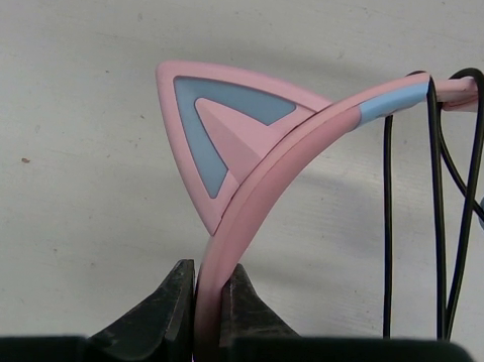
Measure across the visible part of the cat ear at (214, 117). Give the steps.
True size ≈ 4.1 cm
Endpoints: (158, 67), (261, 159)
Apparent size = √((261 − 158)² + (159 − 67)²) = 138 px
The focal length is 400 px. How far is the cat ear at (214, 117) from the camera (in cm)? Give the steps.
Distance from the camera = focal length × true size ÷ apparent size = 400 × 4.1 ÷ 138 = 11.9 cm
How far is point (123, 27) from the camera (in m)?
0.325
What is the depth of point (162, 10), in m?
0.324
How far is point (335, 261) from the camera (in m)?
0.334
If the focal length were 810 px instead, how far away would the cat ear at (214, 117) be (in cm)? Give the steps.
Distance from the camera = focal length × true size ÷ apparent size = 810 × 4.1 ÷ 138 = 24.1 cm
